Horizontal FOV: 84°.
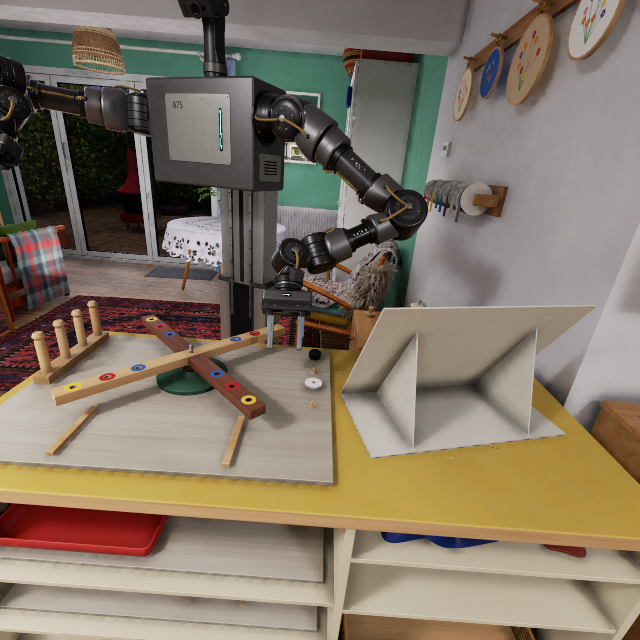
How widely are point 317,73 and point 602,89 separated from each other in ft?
12.139

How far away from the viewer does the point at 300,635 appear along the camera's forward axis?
2.264 feet

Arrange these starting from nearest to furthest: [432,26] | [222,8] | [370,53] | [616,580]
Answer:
1. [616,580]
2. [222,8]
3. [432,26]
4. [370,53]

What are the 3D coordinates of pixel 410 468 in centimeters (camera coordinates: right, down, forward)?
(15.4, 25.3, 60.7)

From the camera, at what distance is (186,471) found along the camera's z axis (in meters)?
0.554

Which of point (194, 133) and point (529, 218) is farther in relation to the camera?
point (529, 218)

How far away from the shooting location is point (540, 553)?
59.5cm

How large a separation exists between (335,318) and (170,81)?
175.6 cm

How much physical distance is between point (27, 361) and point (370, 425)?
2595 millimetres

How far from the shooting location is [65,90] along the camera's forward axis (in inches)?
39.55

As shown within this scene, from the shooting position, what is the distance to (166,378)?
0.763 m

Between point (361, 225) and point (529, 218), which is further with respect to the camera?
point (529, 218)

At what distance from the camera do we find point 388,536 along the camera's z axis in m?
0.591

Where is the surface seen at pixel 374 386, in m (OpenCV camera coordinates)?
(0.120, 0.146, 0.785)

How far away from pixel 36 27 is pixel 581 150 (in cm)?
513.5

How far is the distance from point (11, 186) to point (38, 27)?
1771 mm

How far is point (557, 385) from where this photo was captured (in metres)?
0.878

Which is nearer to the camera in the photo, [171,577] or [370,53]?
[171,577]

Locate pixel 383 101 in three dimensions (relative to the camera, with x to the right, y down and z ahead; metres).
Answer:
(0.483, -1.663, 2.716)

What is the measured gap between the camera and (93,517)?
27.85 inches

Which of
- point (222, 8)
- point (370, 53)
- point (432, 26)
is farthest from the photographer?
point (370, 53)

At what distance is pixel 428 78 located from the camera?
92.92 inches

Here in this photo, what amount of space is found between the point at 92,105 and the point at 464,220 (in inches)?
55.00
